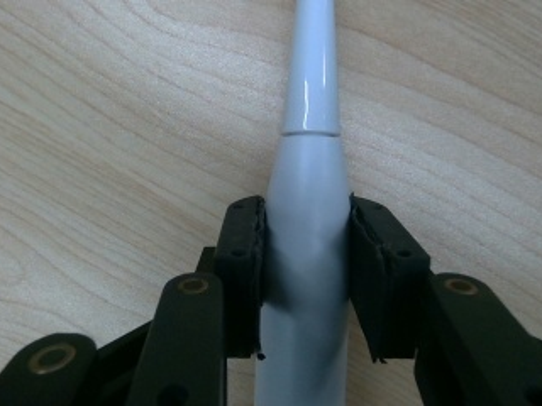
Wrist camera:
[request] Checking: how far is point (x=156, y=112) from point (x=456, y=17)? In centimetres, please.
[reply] 9.2 cm
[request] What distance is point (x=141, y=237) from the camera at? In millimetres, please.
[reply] 115 mm
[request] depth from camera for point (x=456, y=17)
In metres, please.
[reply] 0.104 m
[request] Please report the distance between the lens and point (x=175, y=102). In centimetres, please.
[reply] 11.1 cm
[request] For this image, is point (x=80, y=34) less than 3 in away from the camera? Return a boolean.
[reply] false
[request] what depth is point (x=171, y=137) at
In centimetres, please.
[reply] 11.2 cm
